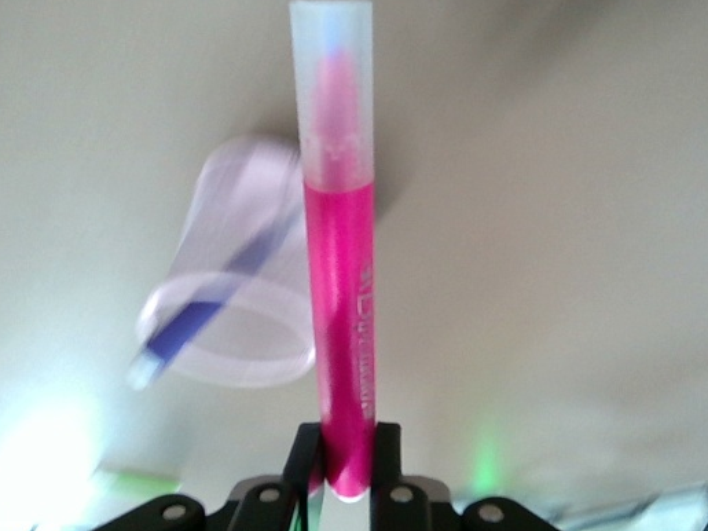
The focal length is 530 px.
The distance from the camera to the slim magenta-pink marker pen near (338, 246) is 0.114 m.
The image puts the surface at (17, 476) at a depth of 0.861 m.
The image puts the surface at (388, 98) at a depth of 0.261 m.
Seen from the camera, the surface at (415, 281) lies at a depth of 0.376 m.
The surface at (704, 428) sits 0.542 m from the camera.
The camera sees the surface at (630, 223) at a depth of 0.314 m.
distance from the slim magenta-pink marker pen near (338, 246) to the surface at (630, 223) is roughly 0.265 m
The straight-line distance between the surface at (704, 428) and the surface at (388, 98) is 0.521 m.
